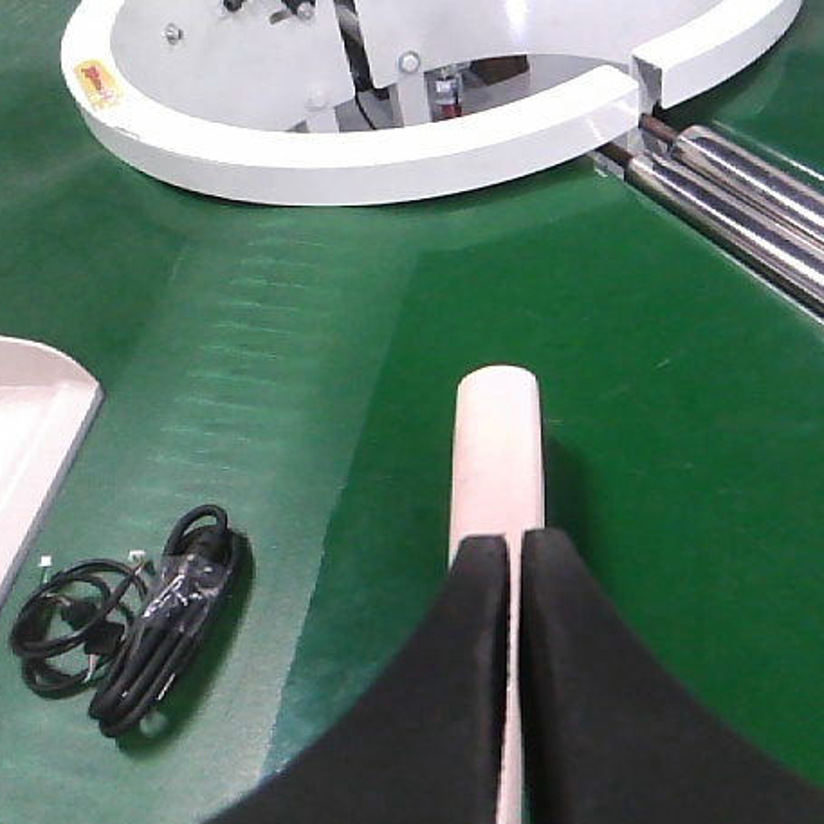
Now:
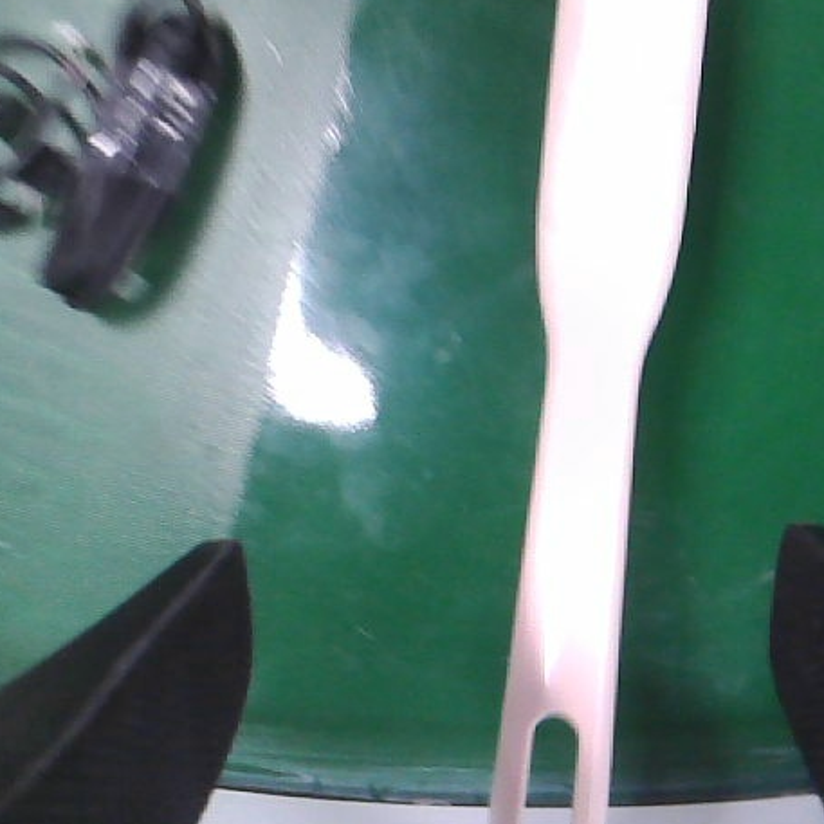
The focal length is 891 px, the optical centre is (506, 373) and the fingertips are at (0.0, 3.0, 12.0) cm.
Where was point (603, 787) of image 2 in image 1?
out of view
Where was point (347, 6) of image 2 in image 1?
[326, 514]
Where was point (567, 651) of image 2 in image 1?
out of view
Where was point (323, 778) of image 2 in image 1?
out of view
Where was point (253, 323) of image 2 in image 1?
[246, 739]
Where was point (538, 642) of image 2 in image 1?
out of view
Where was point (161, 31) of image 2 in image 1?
[199, 537]
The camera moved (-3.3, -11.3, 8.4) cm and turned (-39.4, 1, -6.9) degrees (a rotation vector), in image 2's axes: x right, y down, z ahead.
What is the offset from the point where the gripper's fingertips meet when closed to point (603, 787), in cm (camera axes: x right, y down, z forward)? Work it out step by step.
In image 1: out of view, so can't triangulate
Estimated depth ≈ 19.7 cm
Right of the camera = (x − centre x) × depth ÷ focal length = (603 − 506) × 19.7 ÷ 891 = 2.1 cm
Down from the camera = (y − centre y) × depth ÷ focal length = (787 − 373) × 19.7 ÷ 891 = 9.2 cm
Offset = (right, down, depth) − fingertips = (2.1, 9.2, 19.7) − (0.0, 3.0, 12.0) = (2.1, 6.2, 7.7) cm
If I closed now, would that point be between the fingertips? no
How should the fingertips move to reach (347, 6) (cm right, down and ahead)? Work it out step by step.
In image 1: (326, 514)
Lens distortion: small
With the camera's turn undone = (326, 514) rotated by (39.4, -1, 6.9) degrees = (304, -179)
Disparity in y = -179 − 6 = -185 px
Pixels from centre = -179 − 373 = -552 px
Depth = (focal length × move down − pixels from centre × move ahead) ÷ disparity = (891 × (-11.3) − (-552) × 8.4) ÷ (-185) = (-10068.3 − (-4636.8)) ÷ (-185) = -5431.5 ÷ (-185) = 29.4 cm
Right of the camera = (x − centre x) × depth ÷ focal length = (347 − 506) × 29.4 ÷ 891 = -5.2 cm
Down from the camera = (y − centre y) × depth ÷ focal length = (6 − 373) × 29.4 ÷ 891 = -12.1 cm
Offset = (right, down, depth) − fingertips = (-5.2, -12.1, 29.4) − (0.0, 3.0, 12.0) = (-5.2, -15.1, 17.4) cm
If I closed now, would that point be between the fingertips? no
